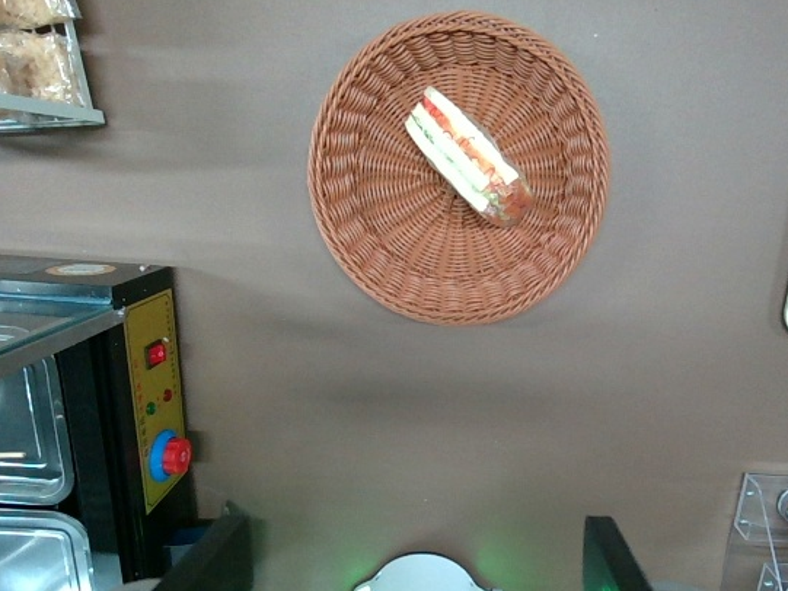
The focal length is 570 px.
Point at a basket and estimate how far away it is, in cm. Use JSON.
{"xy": [396, 227], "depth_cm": 60.8}
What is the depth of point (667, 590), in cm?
72.9
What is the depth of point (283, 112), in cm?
58.5
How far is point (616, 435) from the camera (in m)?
0.69
